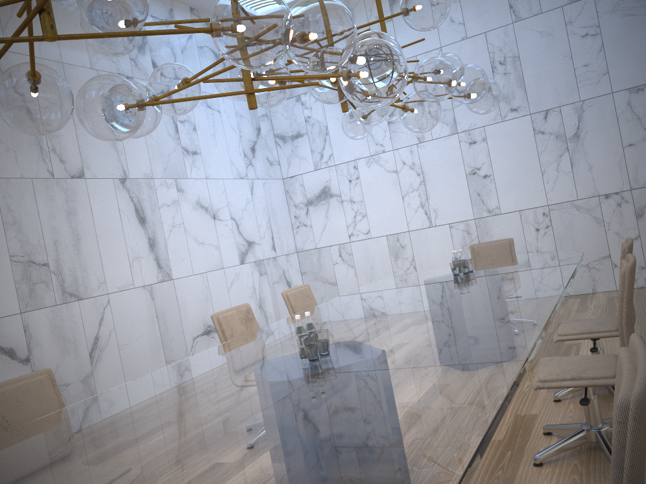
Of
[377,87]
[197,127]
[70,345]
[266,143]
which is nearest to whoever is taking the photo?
[377,87]

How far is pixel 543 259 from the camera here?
5089mm

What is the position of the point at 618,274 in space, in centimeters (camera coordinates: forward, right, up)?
(743, 382, -42)

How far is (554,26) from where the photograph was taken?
750 centimetres

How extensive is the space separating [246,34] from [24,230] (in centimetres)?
438

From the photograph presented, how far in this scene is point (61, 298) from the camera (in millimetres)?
5607

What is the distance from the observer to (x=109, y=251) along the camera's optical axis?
621 centimetres

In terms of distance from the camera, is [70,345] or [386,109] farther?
[70,345]

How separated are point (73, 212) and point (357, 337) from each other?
403cm

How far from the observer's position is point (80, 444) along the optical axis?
205cm

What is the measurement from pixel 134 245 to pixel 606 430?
203 inches

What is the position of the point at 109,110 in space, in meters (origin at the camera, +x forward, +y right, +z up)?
(2.34, -0.87, 0.54)

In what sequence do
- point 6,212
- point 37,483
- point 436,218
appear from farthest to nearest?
point 436,218, point 6,212, point 37,483

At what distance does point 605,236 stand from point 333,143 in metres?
4.16

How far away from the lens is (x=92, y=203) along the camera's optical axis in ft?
20.1

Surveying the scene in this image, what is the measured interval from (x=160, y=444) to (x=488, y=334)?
1.45 m

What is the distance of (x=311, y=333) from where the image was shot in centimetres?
281

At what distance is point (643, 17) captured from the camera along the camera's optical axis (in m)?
7.04

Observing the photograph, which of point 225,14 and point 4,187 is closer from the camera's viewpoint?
point 225,14

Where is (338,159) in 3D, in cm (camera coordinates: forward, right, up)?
(911, 24, 131)

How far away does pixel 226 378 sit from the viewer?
2.69 meters

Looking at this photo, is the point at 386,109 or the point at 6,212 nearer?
the point at 386,109

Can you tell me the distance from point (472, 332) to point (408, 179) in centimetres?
614
